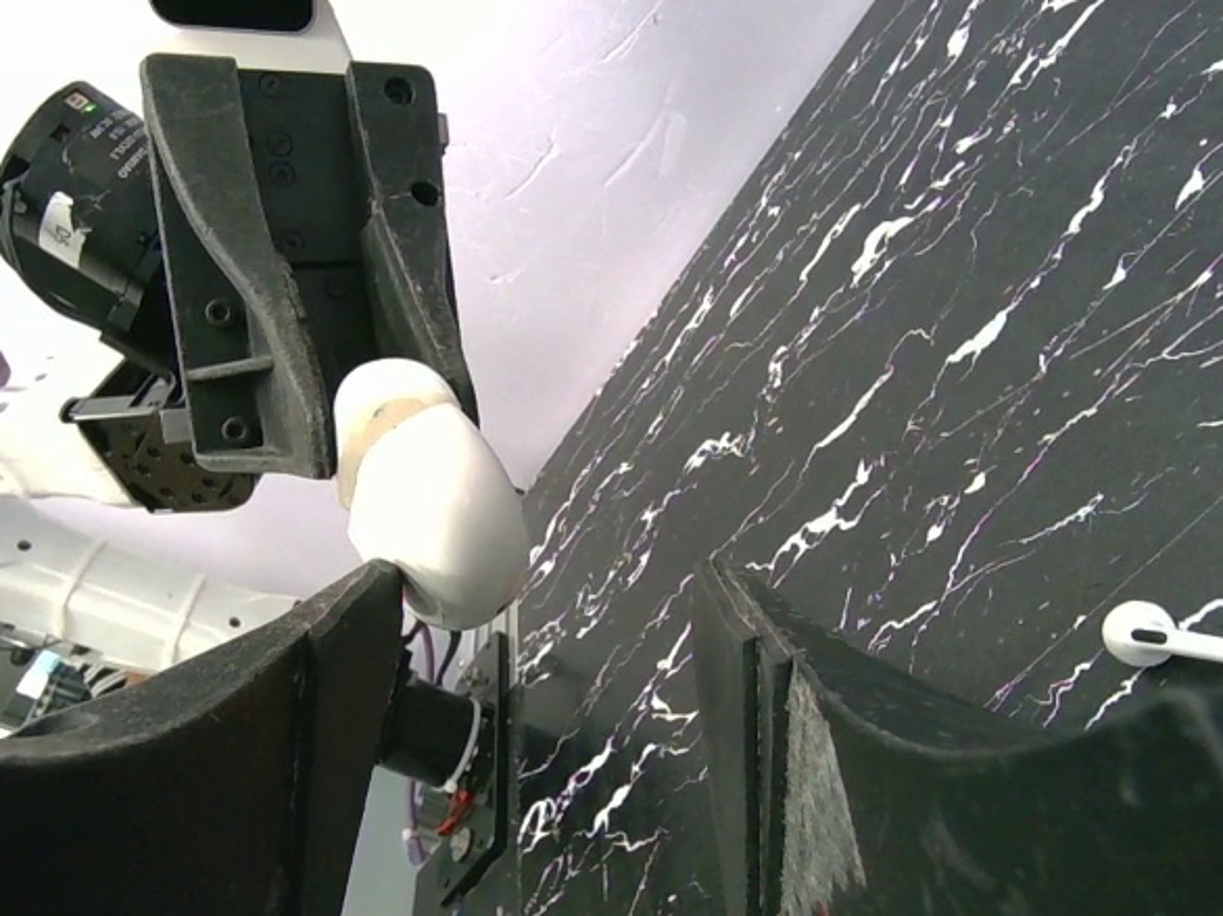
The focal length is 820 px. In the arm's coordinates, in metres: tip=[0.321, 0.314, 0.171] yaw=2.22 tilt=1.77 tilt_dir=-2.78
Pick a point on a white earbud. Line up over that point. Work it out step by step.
White earbud: pixel (1142, 637)
Going straight down, the gripper lands at: (545, 571)
Error right in the image ≈ 0.049 m
Error up in the image ≈ 0.027 m (measured in the arm's xy plane; from this camera angle, the point appears below the landing spot)
Image right, in the arm's axes = (cos(yaw), sin(yaw)) = (cos(2.22), sin(2.22)) = (-0.605, 0.797)
Image up, in the arm's axes = (-sin(yaw), cos(yaw)) = (-0.797, -0.605)
Move = error right · image right + error up · image up = 0.049 · (-0.605, 0.797) + 0.027 · (-0.797, -0.605) = (-0.051, 0.023) m
Target = tip + move = (0.321, 0.314) + (-0.051, 0.023) = (0.270, 0.337) m
Length of the move = √((-0.051)² + 0.023²) = 0.056 m
Lined up before the move (within 0.02 m)? 0.056 ≥ 0.02, so no
